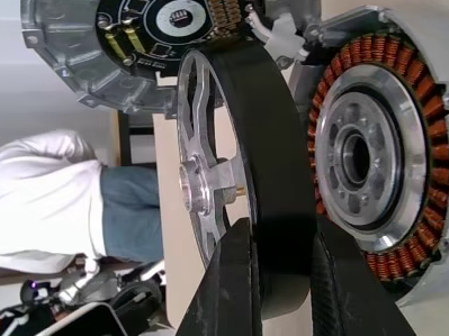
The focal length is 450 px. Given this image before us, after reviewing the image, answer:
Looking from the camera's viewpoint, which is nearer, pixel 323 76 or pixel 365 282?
pixel 365 282

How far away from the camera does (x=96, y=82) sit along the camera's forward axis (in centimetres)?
14.1

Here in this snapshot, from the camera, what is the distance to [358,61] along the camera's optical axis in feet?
0.439

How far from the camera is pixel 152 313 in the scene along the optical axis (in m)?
0.282

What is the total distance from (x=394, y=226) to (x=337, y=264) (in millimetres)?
58

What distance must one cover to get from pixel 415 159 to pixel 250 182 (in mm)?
55

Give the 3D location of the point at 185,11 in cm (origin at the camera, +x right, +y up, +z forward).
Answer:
(-1.1, 4.6, 12.9)

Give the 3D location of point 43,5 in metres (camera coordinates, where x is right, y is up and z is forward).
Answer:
(-0.047, 0.042, 0.114)

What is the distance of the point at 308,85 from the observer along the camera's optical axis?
16.5cm

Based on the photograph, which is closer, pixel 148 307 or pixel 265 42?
pixel 265 42

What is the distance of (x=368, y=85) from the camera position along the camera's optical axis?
13.0 cm

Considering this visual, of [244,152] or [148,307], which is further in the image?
[148,307]

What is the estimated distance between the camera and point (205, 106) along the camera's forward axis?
131 mm

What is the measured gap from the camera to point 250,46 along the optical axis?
10.1 cm

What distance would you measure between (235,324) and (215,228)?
71mm

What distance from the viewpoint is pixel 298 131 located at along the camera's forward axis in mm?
90
